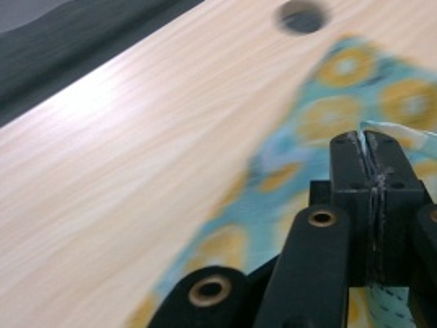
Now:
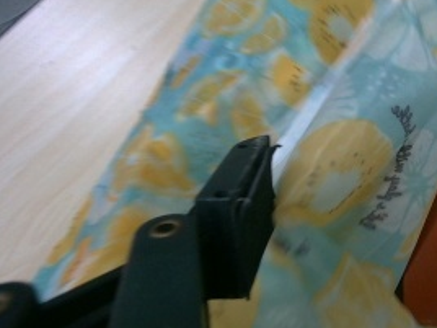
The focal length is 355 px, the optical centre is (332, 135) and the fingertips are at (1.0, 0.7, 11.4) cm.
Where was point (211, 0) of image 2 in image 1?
[302, 104]
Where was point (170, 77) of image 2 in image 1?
[256, 178]
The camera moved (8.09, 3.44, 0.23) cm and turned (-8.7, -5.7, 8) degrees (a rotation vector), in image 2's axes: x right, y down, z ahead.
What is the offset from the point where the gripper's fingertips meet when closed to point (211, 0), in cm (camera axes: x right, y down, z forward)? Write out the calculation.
Same point in image 1: (302, 104)
Lens distortion: small
Corrected for the turn = (302, 104) rotated by (8.7, 5.7, -8) degrees = (329, 51)
Disparity in x = 329 − 211 = 118 px
Pixels from centre = 329 − 332 = -3 px
Depth = (focal length × move right − pixels from centre × move ahead) ÷ disparity = (355 × 8.09 − (-3) × 0.23) ÷ 118 = (2871.95 − (-0.69)) ÷ 118 = 2872.64 ÷ 118 = 24.3 cm
Right of the camera = (x − centre x) × depth ÷ focal length = (211 − 332) × 24.3 ÷ 355 = -8.3 cm
Down from the camera = (y − centre y) × depth ÷ focal length = (0 − 135) × 24.3 ÷ 355 = -9.2 cm
Offset = (right, down, depth) − fingertips = (-8.3, -9.2, 24.3) − (1.0, 0.7, 11.4) = (-9.3, -9.9, 12.9) cm
If I closed now, would that point be between the fingertips? no
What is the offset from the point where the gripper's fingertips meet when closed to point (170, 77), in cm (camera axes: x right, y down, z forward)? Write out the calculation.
Same point in image 1: (256, 178)
Lens distortion: small
Corrected for the turn = (256, 178) rotated by (8.7, 5.7, -8) degrees = (296, 131)
Disparity in x = 296 − 170 = 126 px
Pixels from centre = 296 − 332 = -36 px
Depth = (focal length × move right − pixels from centre × move ahead) ÷ disparity = (355 × 8.09 − (-36) × 0.23) ÷ 126 = (2871.95 − (-8.28)) ÷ 126 = 2880.23 ÷ 126 = 22.9 cm
Right of the camera = (x − centre x) × depth ÷ focal length = (170 − 332) × 22.9 ÷ 355 = -10.5 cm
Down from the camera = (y − centre y) × depth ÷ focal length = (77 − 135) × 22.9 ÷ 355 = -3.7 cm
Offset = (right, down, depth) − fingertips = (-10.5, -3.7, 22.9) − (1.0, 0.7, 11.4) = (-11.5, -4.4, 11.5) cm
If I closed now, would that point be between the fingertips? no
